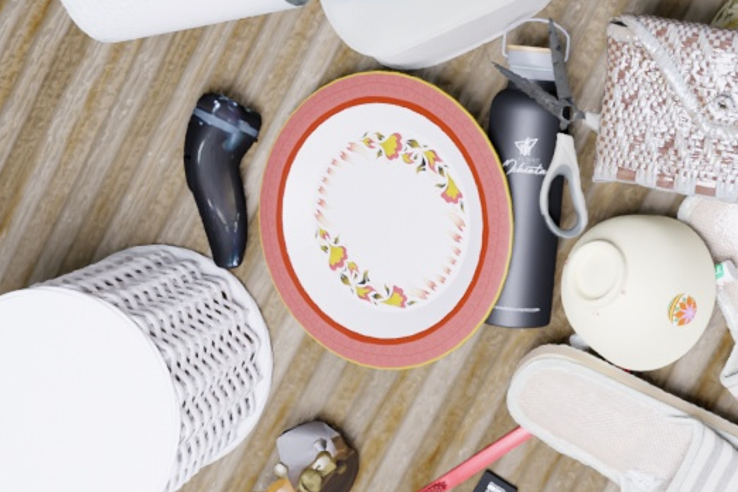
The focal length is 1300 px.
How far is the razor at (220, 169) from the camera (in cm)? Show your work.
Edges: (231, 98), (213, 260)
Real size parallel to the image plane: about 13.0 cm
Size in the image = sqrt((231 - 213)^2 + (260 - 98)^2) = 163 px
Depth = focal length * real size / size in the image = 1300 * 13.0 / 163 = 103.7 cm
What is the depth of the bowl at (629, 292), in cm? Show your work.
Edges: (559, 292), (716, 292)
Real size parallel to the image plane: about 11.4 cm
Size in the image = 716 - 559 = 157 px
Depth = focal length * real size / size in the image = 1300 * 11.4 / 157 = 94.4 cm
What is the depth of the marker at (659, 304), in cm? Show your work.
Edges: (561, 278), (735, 278)
Real size parallel to the image plane: about 13.2 cm
Size in the image = 735 - 561 = 174 px
Depth = focal length * real size / size in the image = 1300 * 13.2 / 174 = 98.6 cm
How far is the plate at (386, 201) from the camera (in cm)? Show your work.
Edges: (386, 70), (386, 370)
Real size parallel to the image plane: about 23.2 cm
Size in the image = 370 - 70 = 300 px
Depth = focal length * real size / size in the image = 1300 * 23.2 / 300 = 100.5 cm
